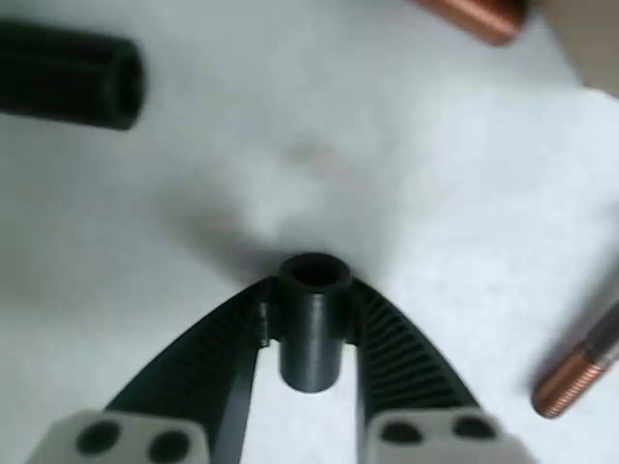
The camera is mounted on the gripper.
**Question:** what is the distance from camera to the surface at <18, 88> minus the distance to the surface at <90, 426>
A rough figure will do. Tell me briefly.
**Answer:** The surface at <18, 88> is 3cm farther back.

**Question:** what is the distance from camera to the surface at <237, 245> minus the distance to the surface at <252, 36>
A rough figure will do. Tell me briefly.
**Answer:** The surface at <237, 245> is 3cm farther back.

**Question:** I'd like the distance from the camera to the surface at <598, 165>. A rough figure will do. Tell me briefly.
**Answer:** Roughly 12cm from the viewpoint.

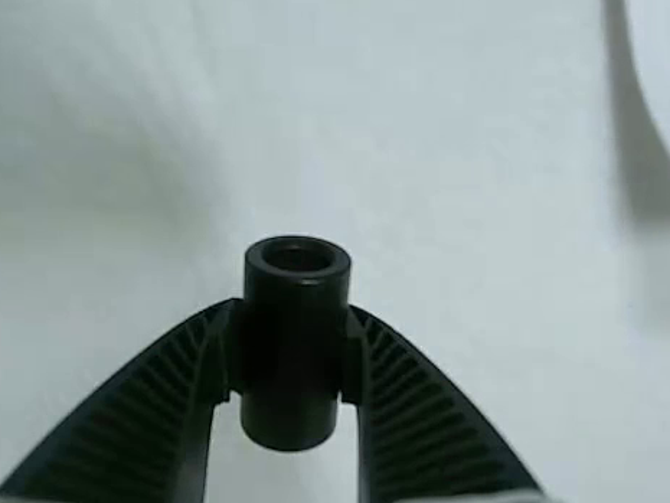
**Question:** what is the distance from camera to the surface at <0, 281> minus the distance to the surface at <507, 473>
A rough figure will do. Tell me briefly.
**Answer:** The surface at <0, 281> is 9cm farther back.

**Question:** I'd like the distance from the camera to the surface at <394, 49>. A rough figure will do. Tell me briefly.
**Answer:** Roughly 16cm from the viewpoint.

